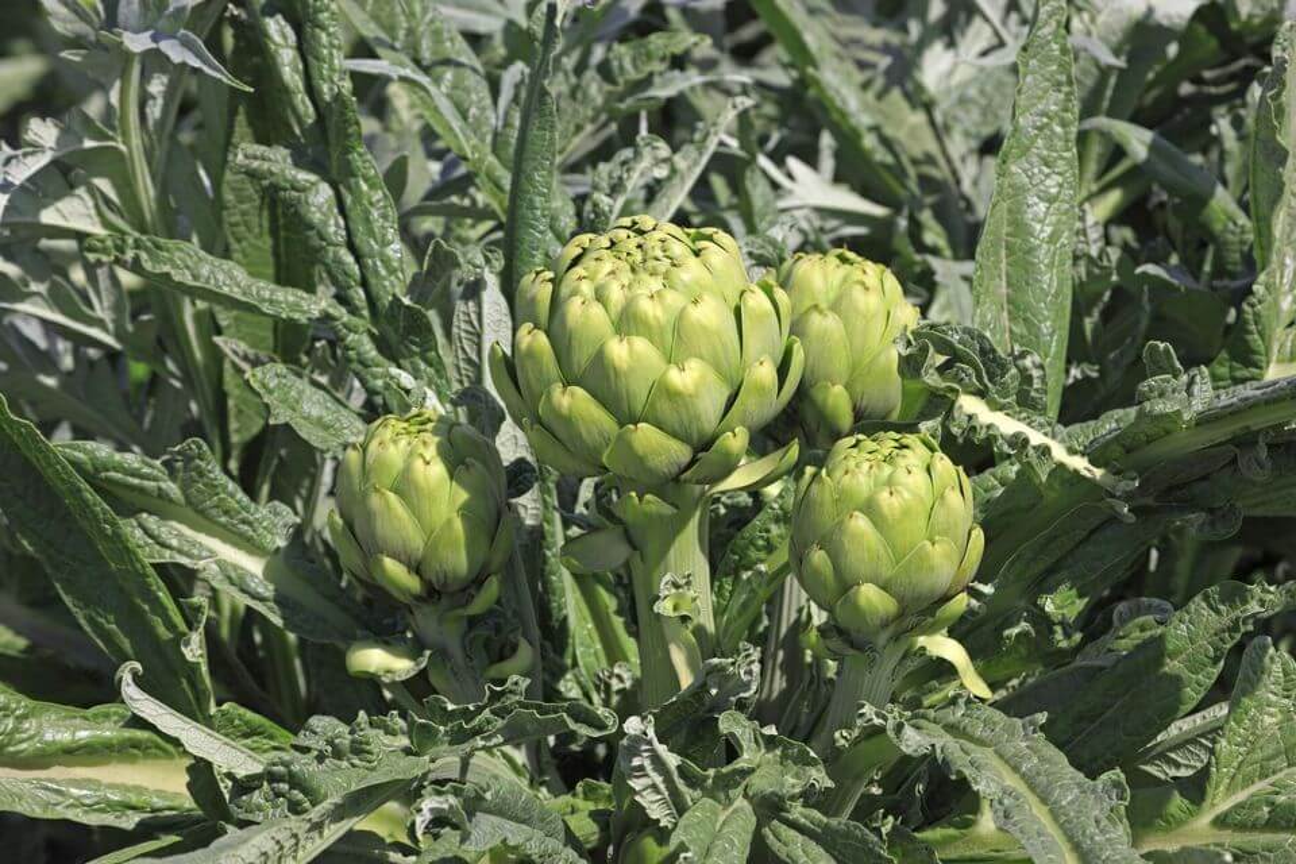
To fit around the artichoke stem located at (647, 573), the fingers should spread 3 centimetres.
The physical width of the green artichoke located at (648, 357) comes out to 11 centimetres.
